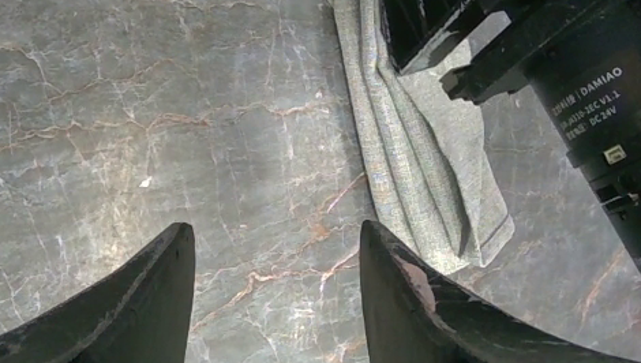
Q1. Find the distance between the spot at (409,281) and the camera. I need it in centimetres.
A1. 10 cm

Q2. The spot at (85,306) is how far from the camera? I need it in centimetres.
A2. 9 cm

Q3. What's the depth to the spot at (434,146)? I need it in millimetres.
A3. 334 mm

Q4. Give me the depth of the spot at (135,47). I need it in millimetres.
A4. 259 mm

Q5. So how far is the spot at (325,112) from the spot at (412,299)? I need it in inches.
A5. 9 in

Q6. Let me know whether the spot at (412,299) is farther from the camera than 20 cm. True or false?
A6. false

